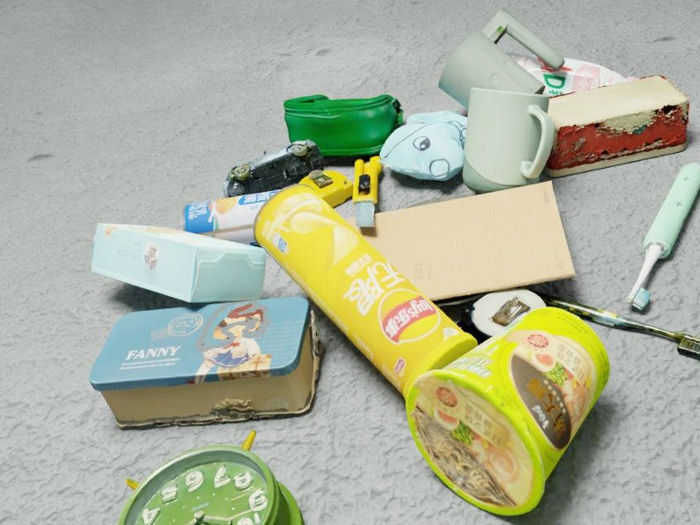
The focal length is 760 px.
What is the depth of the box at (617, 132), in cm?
85.7
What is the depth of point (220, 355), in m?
0.595
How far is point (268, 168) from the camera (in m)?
0.848
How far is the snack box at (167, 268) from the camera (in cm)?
70.4
